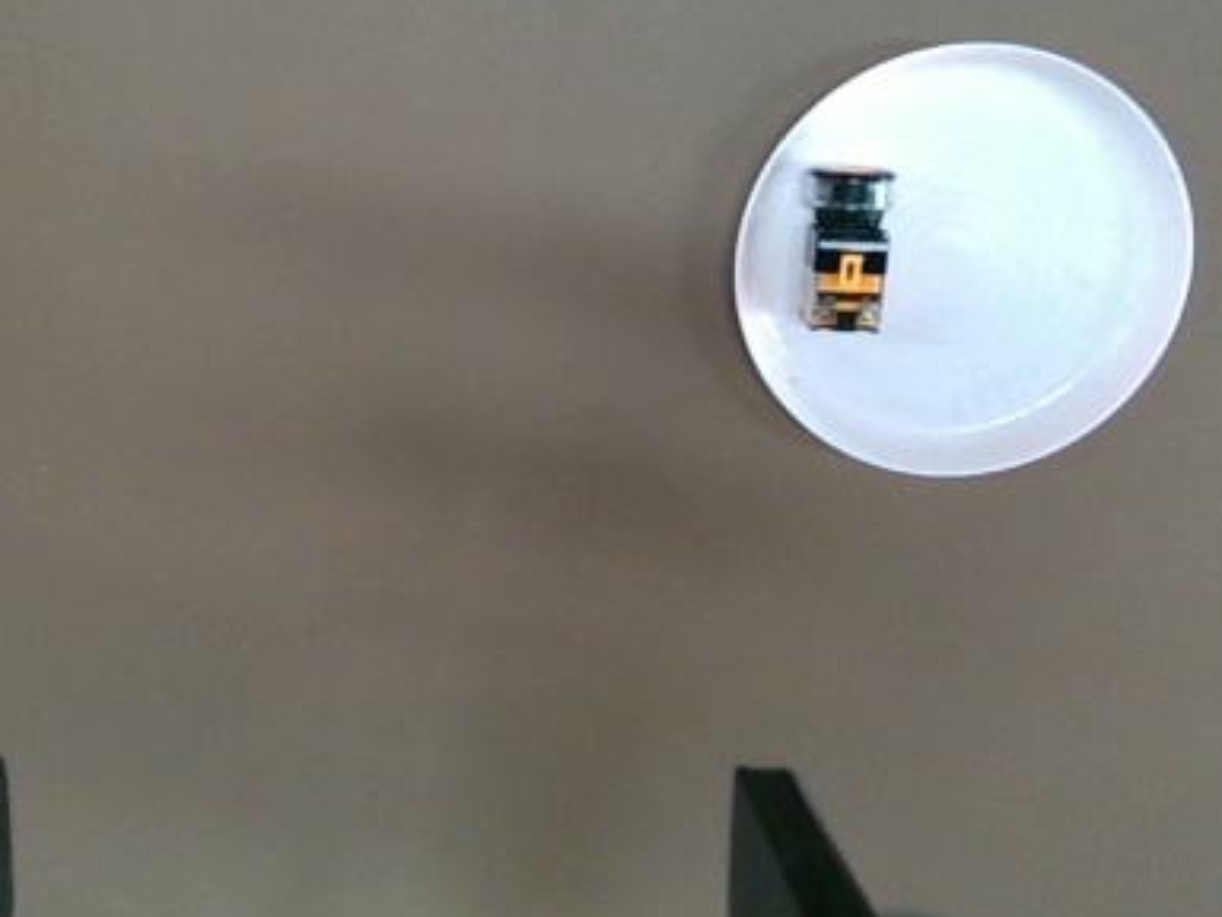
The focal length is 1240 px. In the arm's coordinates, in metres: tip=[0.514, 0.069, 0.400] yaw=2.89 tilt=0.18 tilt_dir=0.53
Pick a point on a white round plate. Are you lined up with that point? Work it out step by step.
White round plate: at (1039, 224)
Going straight down, the gripper lands at: (547, 263)
Gap right in the image ≈ 0.207 m
Gap up in the image ≈ 0.020 m
Image right, in the arm's axes = (cos(yaw), sin(yaw)) = (cos(2.89), sin(2.89)) = (-0.969, 0.249)
Image up, in the arm's axes = (-sin(yaw), cos(yaw)) = (-0.249, -0.969)
Move = gap right × image right + gap up × image up = 0.207 × (-0.969, 0.249) + 0.020 × (-0.249, -0.969) = (-0.206, 0.032) m
New position = tip + move = (0.514, 0.069) + (-0.206, 0.032) = (0.308, 0.101) m
Distance to move = √((-0.206)² + 0.032²) = 0.208 m
Lined up (within 0.02 m)? 0.208 ≥ 0.02, so no
